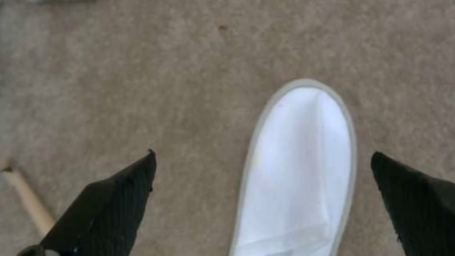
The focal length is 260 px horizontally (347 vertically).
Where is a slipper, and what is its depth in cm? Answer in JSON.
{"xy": [299, 174], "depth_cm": 24.3}
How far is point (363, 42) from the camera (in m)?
0.299
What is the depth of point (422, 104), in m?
0.281
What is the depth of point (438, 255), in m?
0.083
